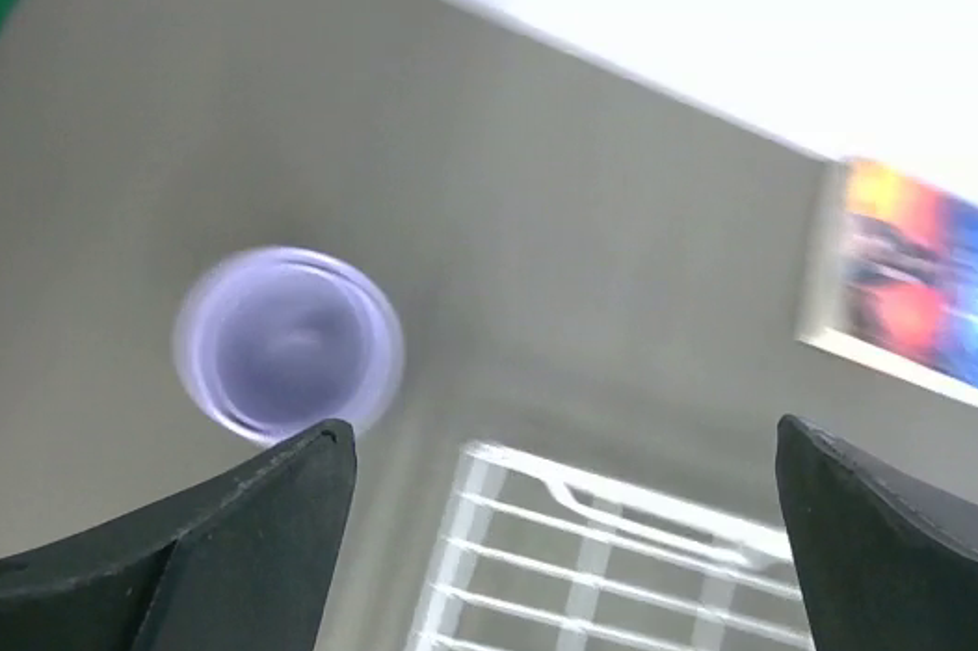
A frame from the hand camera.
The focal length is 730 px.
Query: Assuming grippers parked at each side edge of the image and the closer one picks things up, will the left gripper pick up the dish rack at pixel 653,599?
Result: No
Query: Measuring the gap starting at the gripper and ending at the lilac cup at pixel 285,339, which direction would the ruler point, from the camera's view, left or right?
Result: Left
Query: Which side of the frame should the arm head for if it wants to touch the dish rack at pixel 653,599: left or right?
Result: Right
